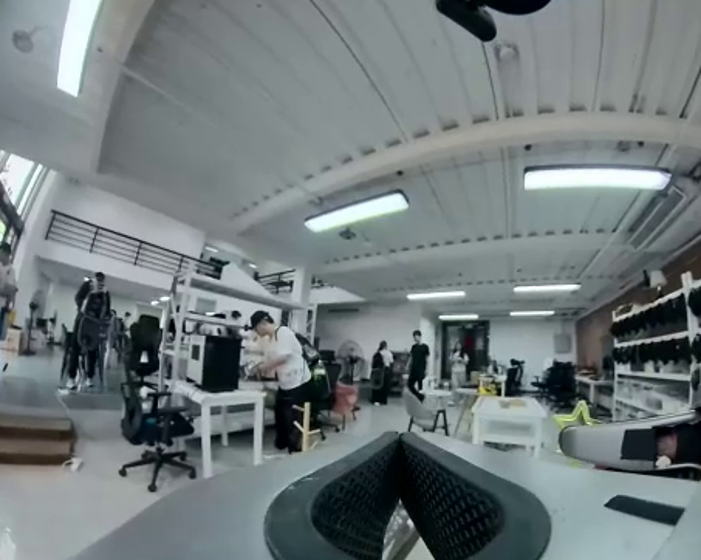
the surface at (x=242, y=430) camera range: 2.64 m
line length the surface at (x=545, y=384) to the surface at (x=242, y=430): 6.47 m
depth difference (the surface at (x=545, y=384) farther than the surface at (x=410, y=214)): 1.28 m
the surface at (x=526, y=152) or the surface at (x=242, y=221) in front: the surface at (x=526, y=152)
